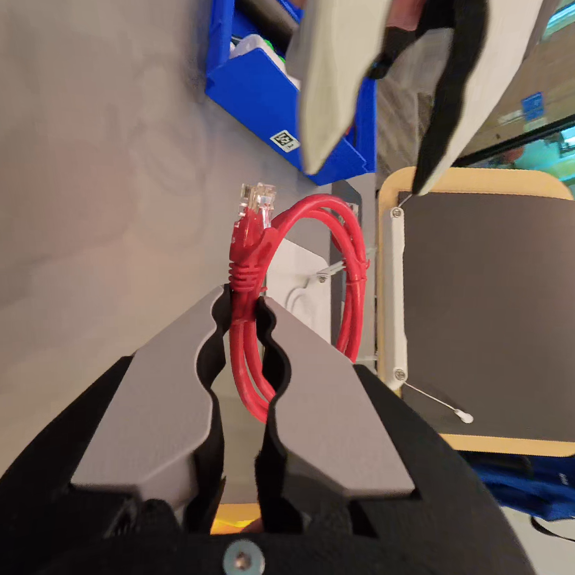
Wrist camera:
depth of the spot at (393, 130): 315.1 cm
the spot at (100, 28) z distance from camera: 36.6 cm
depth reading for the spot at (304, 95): 14.1 cm
